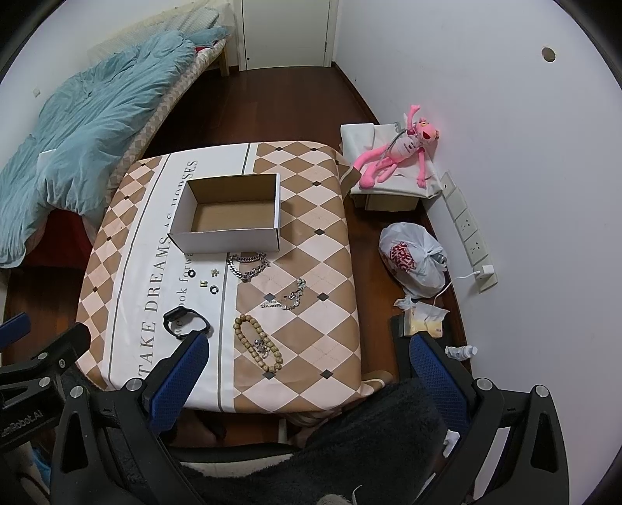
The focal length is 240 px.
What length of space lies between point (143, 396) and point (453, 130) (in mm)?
962

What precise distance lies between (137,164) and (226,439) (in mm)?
888

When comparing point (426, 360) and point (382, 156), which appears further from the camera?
point (382, 156)

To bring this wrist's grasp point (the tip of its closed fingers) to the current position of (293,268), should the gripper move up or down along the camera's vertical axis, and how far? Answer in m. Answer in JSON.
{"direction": "up", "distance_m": 0.030}

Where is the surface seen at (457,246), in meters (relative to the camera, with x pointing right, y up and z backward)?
(0.535, 0.064, -0.747)

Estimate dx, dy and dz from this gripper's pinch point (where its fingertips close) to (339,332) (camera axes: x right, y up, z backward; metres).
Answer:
(0.045, -0.068, -0.226)

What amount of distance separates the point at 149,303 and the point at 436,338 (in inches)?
33.67

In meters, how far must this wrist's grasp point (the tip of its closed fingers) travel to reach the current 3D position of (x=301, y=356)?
0.230

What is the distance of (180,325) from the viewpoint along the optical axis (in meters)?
0.342

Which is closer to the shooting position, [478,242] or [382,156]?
[478,242]

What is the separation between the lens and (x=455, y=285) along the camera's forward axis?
77.9 cm

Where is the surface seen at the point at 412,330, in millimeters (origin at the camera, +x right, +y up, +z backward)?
(341, -218, -723)

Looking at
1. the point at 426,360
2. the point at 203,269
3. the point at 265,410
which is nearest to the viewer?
the point at 426,360

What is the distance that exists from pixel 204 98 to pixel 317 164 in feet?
5.674

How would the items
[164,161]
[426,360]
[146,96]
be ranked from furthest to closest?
[146,96], [164,161], [426,360]

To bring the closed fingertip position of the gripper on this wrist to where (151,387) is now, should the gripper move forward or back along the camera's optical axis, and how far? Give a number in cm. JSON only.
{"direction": "back", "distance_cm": 6.4}

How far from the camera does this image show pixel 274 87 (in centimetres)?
156.3

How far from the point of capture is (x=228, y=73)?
5.574ft

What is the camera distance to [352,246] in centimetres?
92.8

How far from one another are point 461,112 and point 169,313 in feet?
3.182

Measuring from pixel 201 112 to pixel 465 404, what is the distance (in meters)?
1.937

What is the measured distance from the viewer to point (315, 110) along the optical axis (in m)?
1.393

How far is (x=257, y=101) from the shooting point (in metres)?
1.433

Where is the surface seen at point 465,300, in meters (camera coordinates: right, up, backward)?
(0.557, -0.129, -0.716)

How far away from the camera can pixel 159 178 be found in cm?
48.0

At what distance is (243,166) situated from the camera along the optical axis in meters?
0.499

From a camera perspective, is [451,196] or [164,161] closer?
[164,161]
